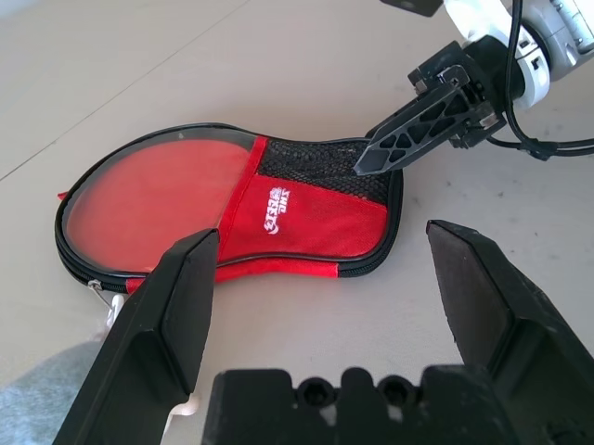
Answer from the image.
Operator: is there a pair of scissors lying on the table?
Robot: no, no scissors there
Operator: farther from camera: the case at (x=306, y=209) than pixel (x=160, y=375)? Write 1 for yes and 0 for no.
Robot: 1
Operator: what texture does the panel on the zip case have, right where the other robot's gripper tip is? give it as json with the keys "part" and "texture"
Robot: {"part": "panel by the gripper tip", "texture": "mesh"}
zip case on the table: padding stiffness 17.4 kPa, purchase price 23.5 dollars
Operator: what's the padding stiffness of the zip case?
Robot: 17.4 kPa
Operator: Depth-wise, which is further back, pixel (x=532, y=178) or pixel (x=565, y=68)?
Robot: Pixel (x=532, y=178).
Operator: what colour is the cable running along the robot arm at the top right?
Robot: the cable is black.
